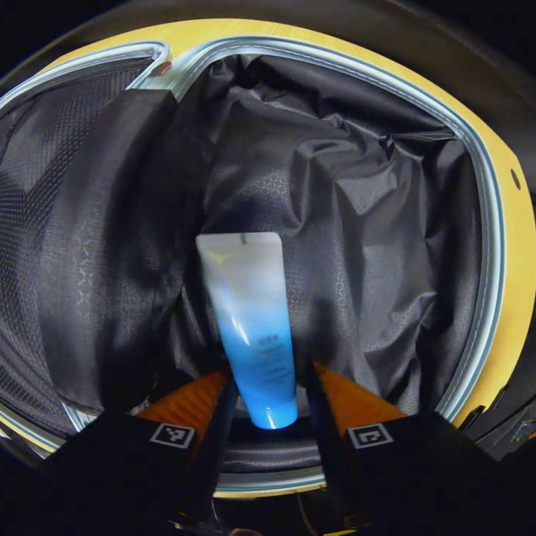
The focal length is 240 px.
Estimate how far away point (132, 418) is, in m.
0.062
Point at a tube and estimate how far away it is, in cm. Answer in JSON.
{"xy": [251, 320], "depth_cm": 10.1}
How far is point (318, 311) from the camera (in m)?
0.156
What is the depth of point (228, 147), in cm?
13.5
